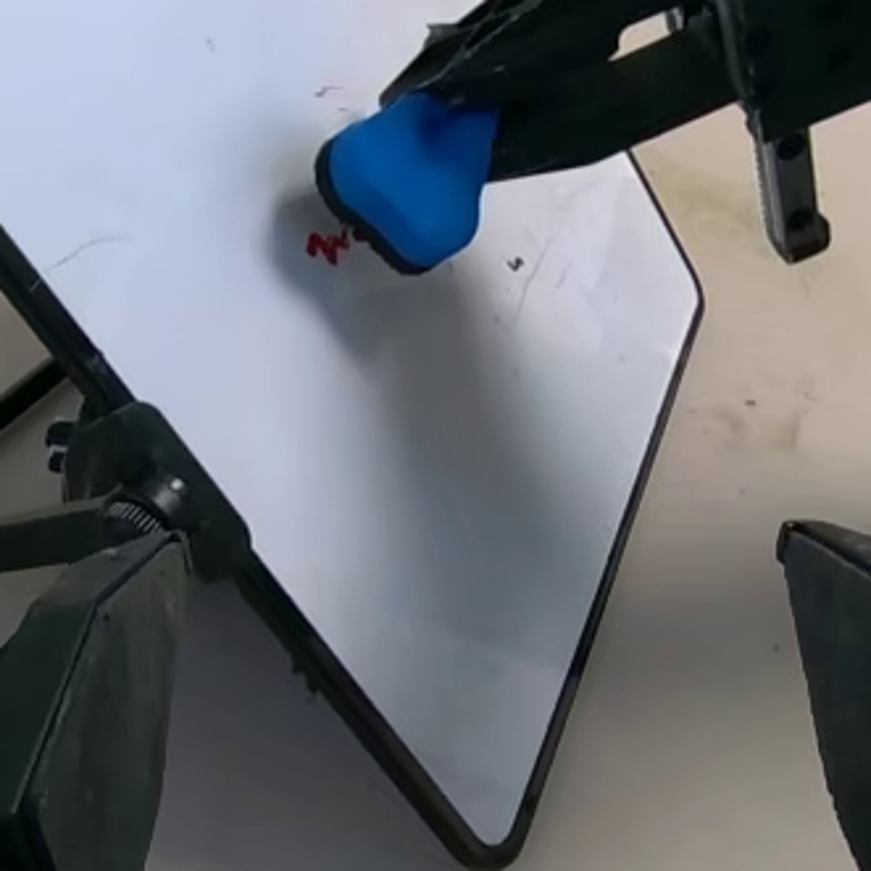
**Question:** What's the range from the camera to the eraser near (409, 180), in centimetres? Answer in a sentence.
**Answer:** In this image, the depth of the eraser near (409, 180) is roughly 12.2 cm.

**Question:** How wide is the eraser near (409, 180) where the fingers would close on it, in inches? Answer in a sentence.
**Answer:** The width across the eraser near (409, 180) works out to 0.8 in.

